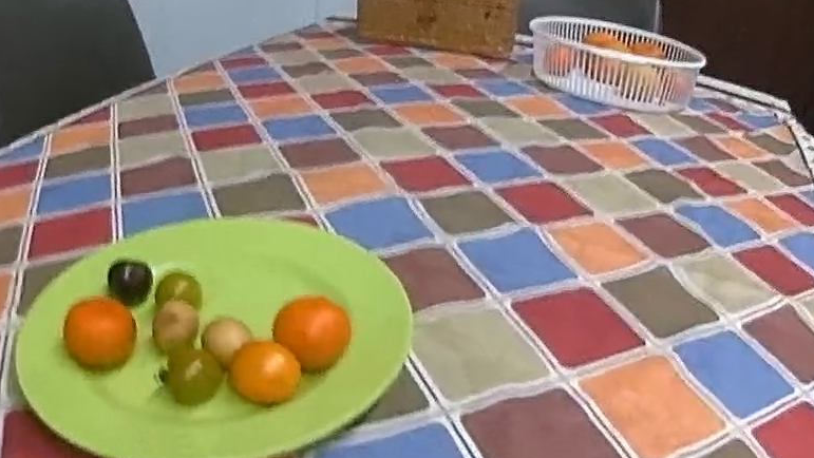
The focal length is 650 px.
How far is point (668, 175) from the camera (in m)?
0.584
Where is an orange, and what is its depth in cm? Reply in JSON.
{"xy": [314, 325], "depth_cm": 32.0}
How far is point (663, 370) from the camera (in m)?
0.345
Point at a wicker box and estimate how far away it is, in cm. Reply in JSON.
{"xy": [472, 21], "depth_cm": 91.8}
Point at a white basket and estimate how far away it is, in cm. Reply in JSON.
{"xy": [619, 78], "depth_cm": 77.8}
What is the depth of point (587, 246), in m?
0.462
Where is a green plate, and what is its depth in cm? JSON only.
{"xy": [249, 268], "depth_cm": 41.1}
